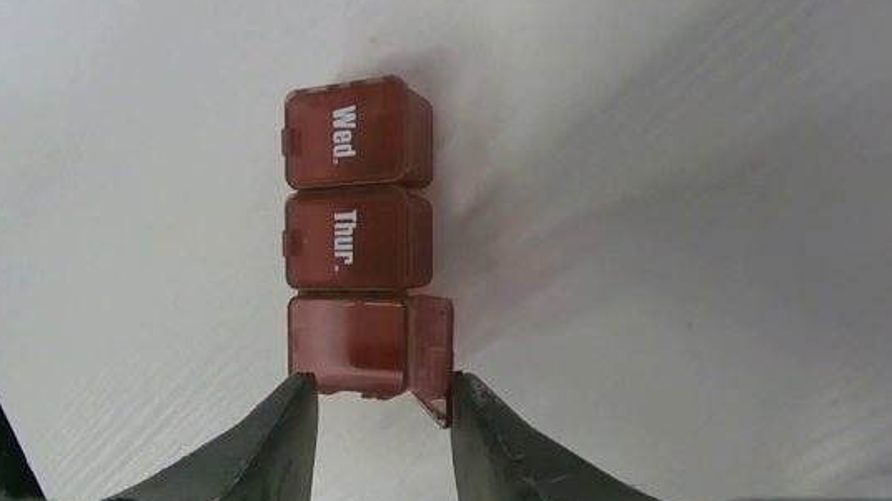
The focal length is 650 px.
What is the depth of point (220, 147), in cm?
22.5
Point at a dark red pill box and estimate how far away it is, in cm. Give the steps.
Pixel: (351, 133)
Endpoints: (283, 134), (431, 131)
Apparent size = sqrt((431 - 283)^2 + (134 - 131)^2) = 148 px
Actual size: about 4.2 cm
Depth = focal length * actual size / apparent size = 650 * 4.2 / 148 = 18.4 cm
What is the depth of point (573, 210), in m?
0.171
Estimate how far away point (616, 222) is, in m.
0.166
